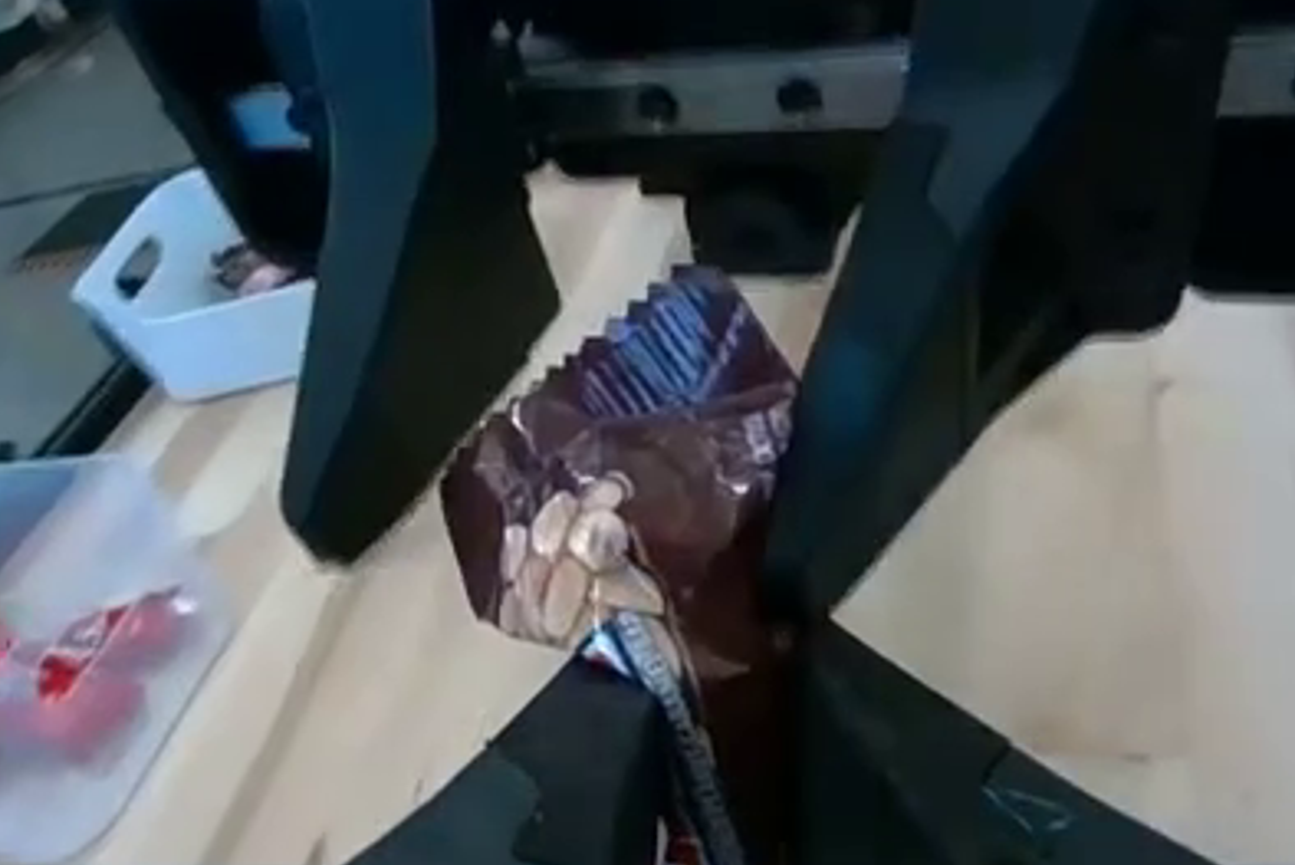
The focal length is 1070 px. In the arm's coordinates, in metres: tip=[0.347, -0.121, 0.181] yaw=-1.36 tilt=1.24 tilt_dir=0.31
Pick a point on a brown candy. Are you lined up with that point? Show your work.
Brown candy: at (629, 494)
Going straight down, the gripper lands at: (718, 656)
Error right in the image ≈ -0.003 m
Error up in the image ≈ 0.000 m
Image right, in the arm's axes = (cos(yaw), sin(yaw)) = (cos(-1.36), sin(-1.36)) = (0.209, -0.978)
Image up, in the arm's axes = (-sin(yaw), cos(yaw)) = (0.978, 0.209)
Move = error right × image right + error up × image up = -0.003 × (0.209, -0.978) + 0.000 × (0.978, 0.209) = (-0.001, 0.003) m
Target = tip + move = (0.347, -0.121) + (-0.001, 0.003) = (0.346, -0.118) m
Distance to move = √((-0.001)² + 0.003²) = 0.003 m
Lined up (within 0.02 m)? 0.003 < 0.02, so yes
